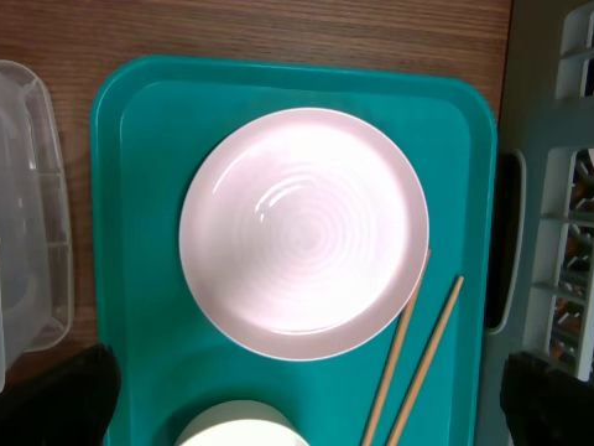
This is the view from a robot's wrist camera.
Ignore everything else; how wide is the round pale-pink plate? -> approx. 187 mm
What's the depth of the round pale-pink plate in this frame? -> approx. 308 mm
